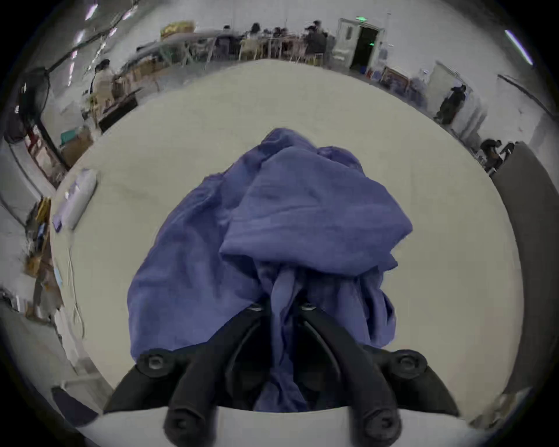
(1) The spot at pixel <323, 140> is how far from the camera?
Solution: about 260 mm
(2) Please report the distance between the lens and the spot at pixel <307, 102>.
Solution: about 350 mm
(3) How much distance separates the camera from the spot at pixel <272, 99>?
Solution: about 341 mm
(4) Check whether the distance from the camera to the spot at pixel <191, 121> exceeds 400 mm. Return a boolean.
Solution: false
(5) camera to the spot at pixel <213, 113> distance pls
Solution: about 291 mm
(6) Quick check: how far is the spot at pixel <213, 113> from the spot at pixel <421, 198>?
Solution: about 447 mm
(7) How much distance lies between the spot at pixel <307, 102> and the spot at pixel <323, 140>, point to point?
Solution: about 191 mm
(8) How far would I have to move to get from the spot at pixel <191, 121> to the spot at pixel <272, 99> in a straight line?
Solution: about 203 mm
